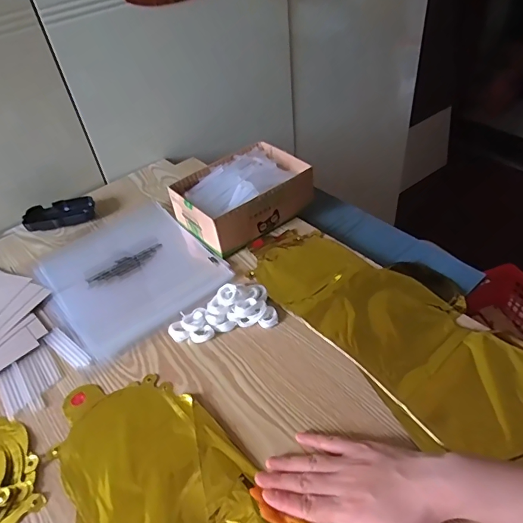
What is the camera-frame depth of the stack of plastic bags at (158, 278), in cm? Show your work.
Edges: (63, 320), (196, 238)
Real size across the view ≈ 22.3 cm
Size in the image = √((196 - 63)² + (320 - 238)²) = 156 px
Focal length ≈ 430 px
Depth = focal length × real size / size in the image = 430 × 22.3 / 156 = 61.5 cm
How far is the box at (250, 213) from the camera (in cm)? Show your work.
Edges: (189, 232), (309, 163)
Real size across the view ≈ 20.6 cm
Size in the image = √((309 - 189)² + (232 - 163)²) = 138 px
Depth = focal length × real size / size in the image = 430 × 20.6 / 138 = 64.2 cm
